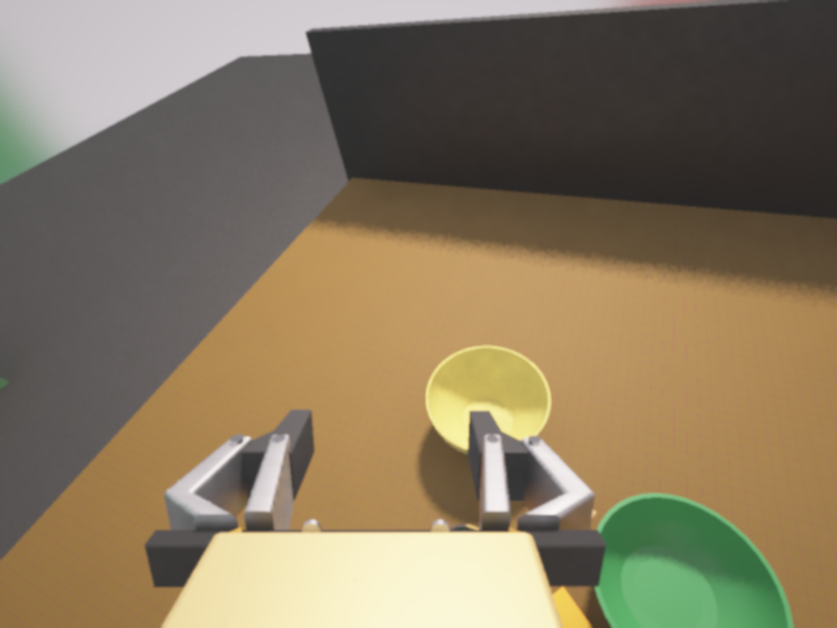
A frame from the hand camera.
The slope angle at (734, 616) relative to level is 43 deg.
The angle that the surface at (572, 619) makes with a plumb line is 90 deg.
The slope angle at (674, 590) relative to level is 0 deg.
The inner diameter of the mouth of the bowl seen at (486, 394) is 0.113m.
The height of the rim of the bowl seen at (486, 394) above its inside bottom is 0.050m.
